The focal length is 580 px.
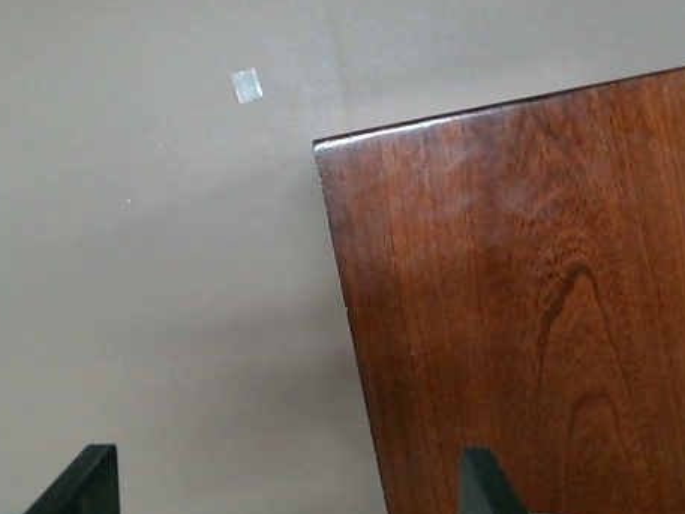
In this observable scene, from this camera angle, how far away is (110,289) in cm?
59.4

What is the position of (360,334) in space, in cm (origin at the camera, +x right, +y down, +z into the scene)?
(1.2, 5.2, 38.9)

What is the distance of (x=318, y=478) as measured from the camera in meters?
0.629

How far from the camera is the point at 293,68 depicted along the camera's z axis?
0.565 m

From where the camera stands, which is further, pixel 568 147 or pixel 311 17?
pixel 311 17

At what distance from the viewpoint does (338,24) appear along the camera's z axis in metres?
0.560

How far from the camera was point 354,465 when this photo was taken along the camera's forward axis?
627 millimetres

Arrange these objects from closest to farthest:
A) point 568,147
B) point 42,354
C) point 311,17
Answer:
point 568,147 < point 311,17 < point 42,354

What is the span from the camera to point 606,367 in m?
0.397

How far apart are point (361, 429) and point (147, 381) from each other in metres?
0.232

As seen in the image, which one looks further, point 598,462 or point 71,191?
point 71,191

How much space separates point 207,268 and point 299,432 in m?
0.199

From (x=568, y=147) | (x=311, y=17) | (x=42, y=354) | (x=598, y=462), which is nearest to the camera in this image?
(x=568, y=147)

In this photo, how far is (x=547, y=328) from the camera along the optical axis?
0.392 metres

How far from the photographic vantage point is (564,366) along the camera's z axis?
39.6 cm

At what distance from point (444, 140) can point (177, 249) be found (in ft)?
1.071

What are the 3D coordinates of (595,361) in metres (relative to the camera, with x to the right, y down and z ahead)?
(0.170, 0.070, 0.396)

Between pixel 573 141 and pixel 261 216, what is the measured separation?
0.315 m

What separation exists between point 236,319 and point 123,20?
318 millimetres

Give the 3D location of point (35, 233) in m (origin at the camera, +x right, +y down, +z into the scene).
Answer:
(-0.315, -0.025, 0.584)

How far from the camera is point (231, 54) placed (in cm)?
56.2

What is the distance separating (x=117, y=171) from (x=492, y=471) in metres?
0.531

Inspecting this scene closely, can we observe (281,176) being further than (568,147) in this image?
Yes
